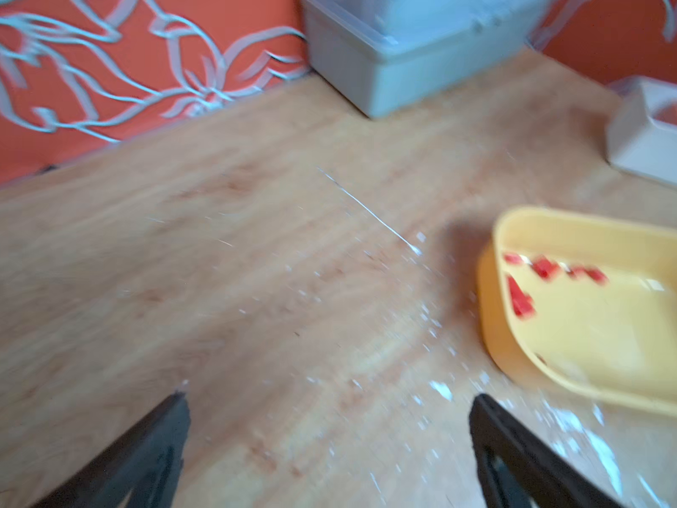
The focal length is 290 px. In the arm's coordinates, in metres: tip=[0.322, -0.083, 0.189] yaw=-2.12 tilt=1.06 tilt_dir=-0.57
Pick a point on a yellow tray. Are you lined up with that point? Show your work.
Yellow tray: at (626, 341)
Going straight down, the gripper lands at: (318, 432)
Error right in the image ≈ 0.314 m
Error up in the image ≈ 0.073 m
Image right, in the arm's axes = (cos(yaw), sin(yaw)) = (cos(-2.12), sin(-2.12)) = (-0.522, -0.853)
Image up, in the arm's axes = (-sin(yaw), cos(yaw)) = (0.853, -0.522)
Move = error right * image right + error up * image up = 0.314 * (-0.522, -0.853) + 0.073 * (0.853, -0.522) = (-0.102, -0.306) m
Goal = tip + move = (0.322, -0.083) + (-0.102, -0.306) = (0.220, -0.389) m
Length of the move = sqrt((-0.102)^2 + (-0.306)^2) = 0.323 m
Lined up (within 0.02 m)? 0.323 >= 0.02, so no
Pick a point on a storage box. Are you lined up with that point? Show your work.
Storage box: at (392, 55)
Going straight down, the gripper lands at: (318, 432)
Error right in the image ≈ 0.089 m
Error up in the image ≈ 0.375 m
Image right, in the arm's axes = (cos(yaw), sin(yaw)) = (cos(-2.12), sin(-2.12)) = (-0.522, -0.853)
Image up, in the arm's axes = (-sin(yaw), cos(yaw)) = (0.853, -0.522)
Move = error right * image right + error up * image up = 0.089 * (-0.522, -0.853) + 0.375 * (0.853, -0.522) = (0.273, -0.272) m
Goal = tip + move = (0.322, -0.083) + (0.273, -0.272) = (0.595, -0.355) m
Length of the move = sqrt(0.273^2 + (-0.272)^2) = 0.385 m
Lined up (within 0.02 m)? 0.385 >= 0.02, so no
